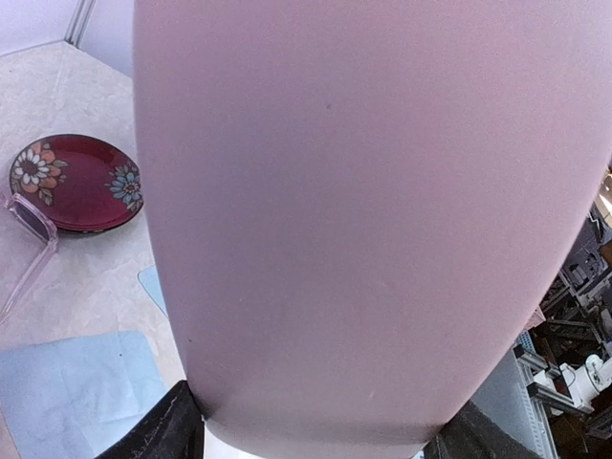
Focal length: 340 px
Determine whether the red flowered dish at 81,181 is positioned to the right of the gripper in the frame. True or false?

false

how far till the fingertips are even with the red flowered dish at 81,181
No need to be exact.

10 inches

